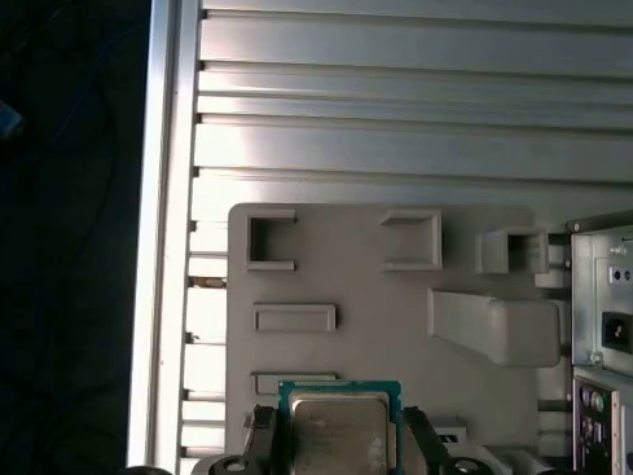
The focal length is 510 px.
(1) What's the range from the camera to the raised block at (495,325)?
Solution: The raised block at (495,325) sits about 22.7 cm away.
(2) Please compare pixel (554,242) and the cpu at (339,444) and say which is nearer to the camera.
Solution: The cpu at (339,444) is closer to the camera.
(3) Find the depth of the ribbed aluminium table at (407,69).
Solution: Approximately 38.1 cm.
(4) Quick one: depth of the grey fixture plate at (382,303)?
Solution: The grey fixture plate at (382,303) sits about 36.1 cm away.
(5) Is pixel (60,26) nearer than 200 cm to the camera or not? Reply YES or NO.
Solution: YES
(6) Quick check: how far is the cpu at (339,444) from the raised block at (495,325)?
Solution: 10.6 cm or so.
